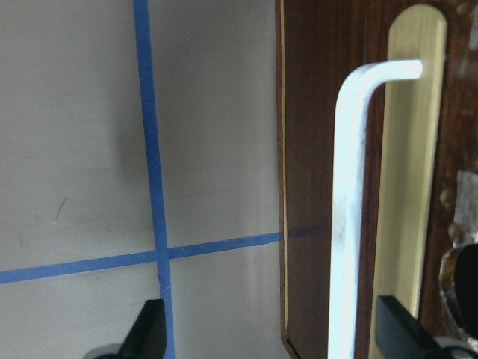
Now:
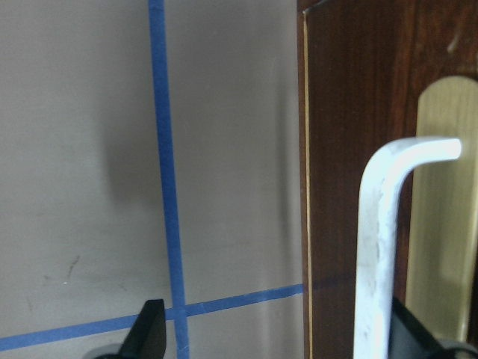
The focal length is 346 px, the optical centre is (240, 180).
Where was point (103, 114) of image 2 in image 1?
[87, 61]
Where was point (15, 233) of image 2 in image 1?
[6, 174]
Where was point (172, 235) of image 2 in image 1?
[155, 182]
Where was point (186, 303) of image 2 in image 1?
[168, 246]
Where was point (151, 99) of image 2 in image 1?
[133, 48]
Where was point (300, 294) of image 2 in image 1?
[277, 242]
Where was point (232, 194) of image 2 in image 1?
[212, 144]
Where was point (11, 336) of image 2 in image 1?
[4, 271]
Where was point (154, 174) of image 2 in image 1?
[137, 122]
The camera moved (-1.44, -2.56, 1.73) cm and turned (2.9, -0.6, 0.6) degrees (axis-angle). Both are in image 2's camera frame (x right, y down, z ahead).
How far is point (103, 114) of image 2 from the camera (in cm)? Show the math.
In image 1: (87, 61)
Lens distortion: small
Corrected for the turn = (87, 61) rotated by (-2.9, 0.6, -0.6) degrees = (93, 82)
Shift in y = 82 - 114 = -32 px
Pixels from centre = 82 - 180 = -98 px
Depth = (focal length · move down - pixels from centre · move ahead) / shift = (346 · (-2.56) - (-98) · 1.73) / (-32) = (-885.76 - (-169.54)) / (-32) = -716.22 / (-32) = 22.4 cm
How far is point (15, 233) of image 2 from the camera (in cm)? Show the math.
In image 1: (6, 174)
Lens distortion: small
Corrected for the turn = (6, 174) rotated by (-2.9, 0.6, -0.6) degrees = (11, 194)
Shift in y = 194 - 233 = -39 px
Pixels from centre = 194 - 180 = 14 px
Depth = (focal length · move down - pixels from centre · move ahead) / shift = (346 · (-2.56) - 14 · 1.73) / (-39) = (-885.76 - 24.22) / (-39) = -909.98 / (-39) = 23.3 cm
